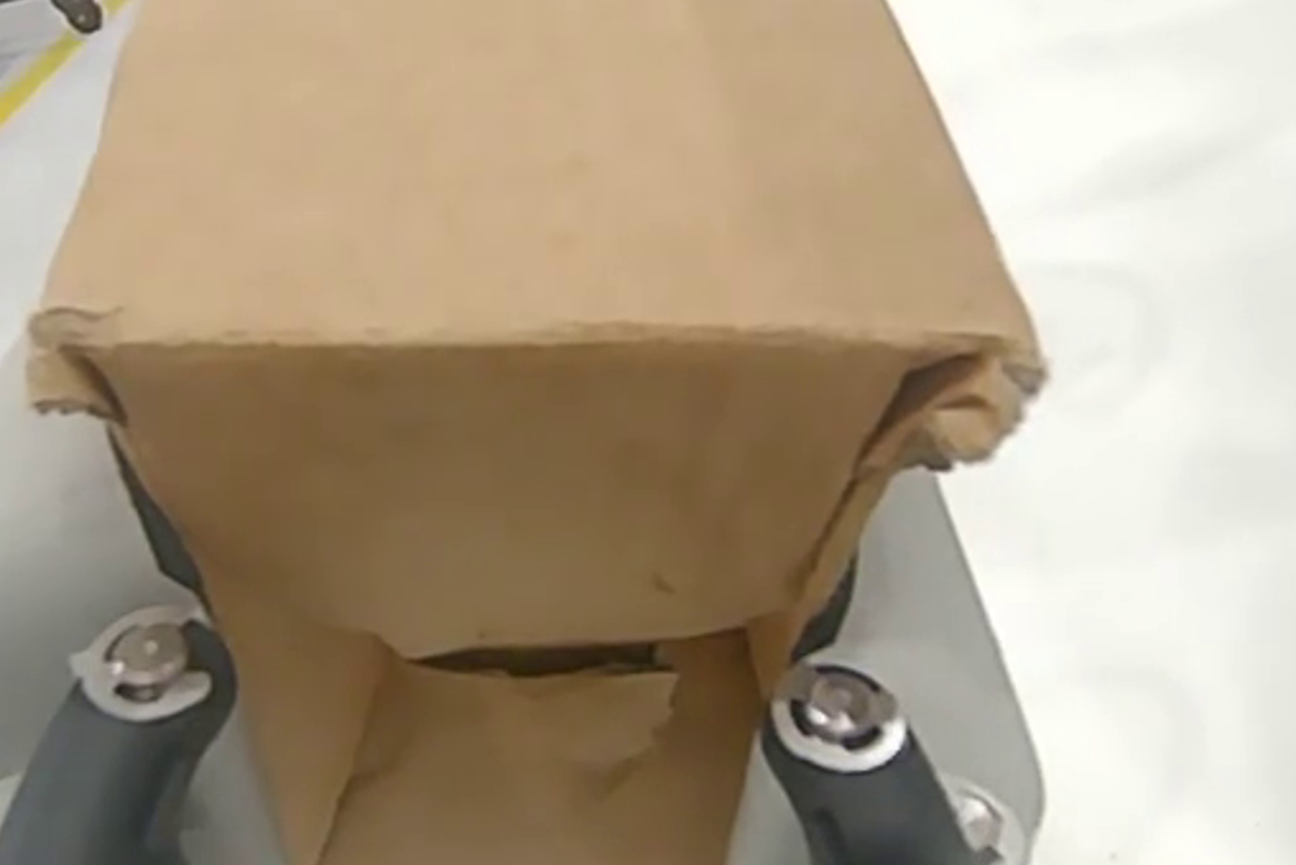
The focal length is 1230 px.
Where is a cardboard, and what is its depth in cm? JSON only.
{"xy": [524, 261], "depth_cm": 8.4}
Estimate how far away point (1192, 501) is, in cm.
35.6
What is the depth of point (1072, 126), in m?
0.50
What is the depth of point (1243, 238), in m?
0.43
